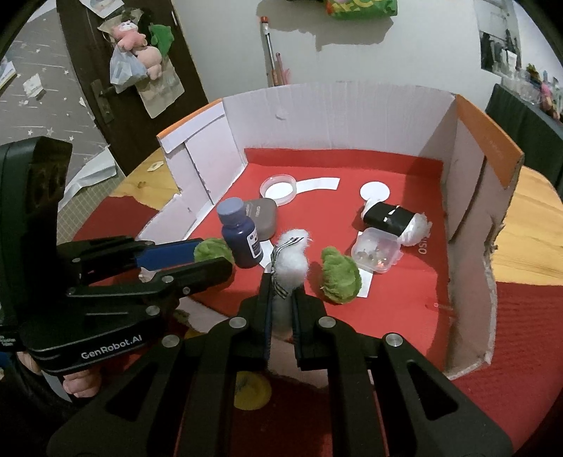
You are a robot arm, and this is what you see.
In the real world, how wide is the round cap at (231, 210)? Roughly is fine.
=> about 0.02 m
How far off is the round cap at (231, 210) from whoever took this picture? Roughly is fine.
=> about 0.15 m
I'd like the distance from the camera to the cardboard box at (431, 143). Roughly is fine.
=> about 0.17 m
